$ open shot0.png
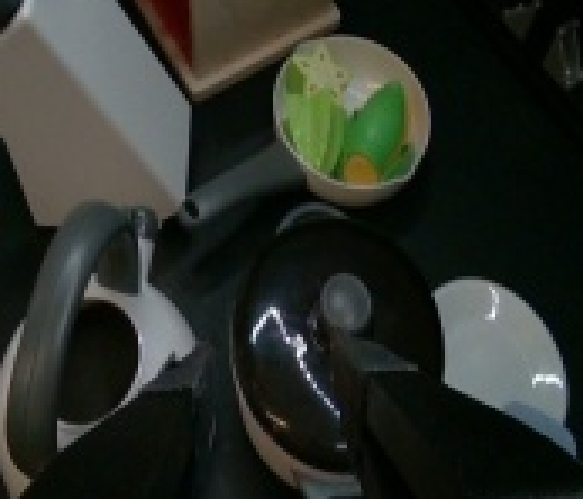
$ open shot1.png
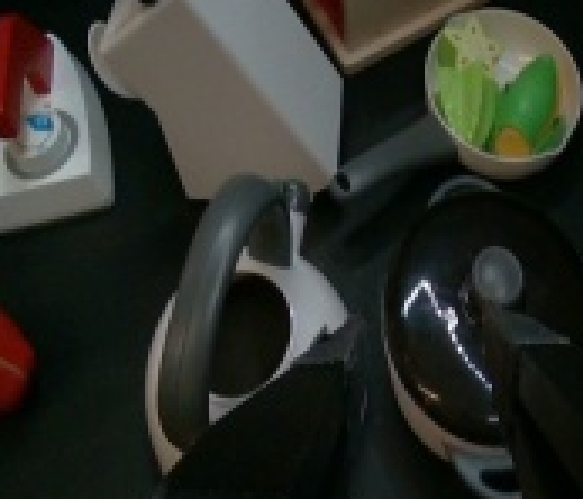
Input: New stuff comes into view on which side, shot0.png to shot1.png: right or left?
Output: left
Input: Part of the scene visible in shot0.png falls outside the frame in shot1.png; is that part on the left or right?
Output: right
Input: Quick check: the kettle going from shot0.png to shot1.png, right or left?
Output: right
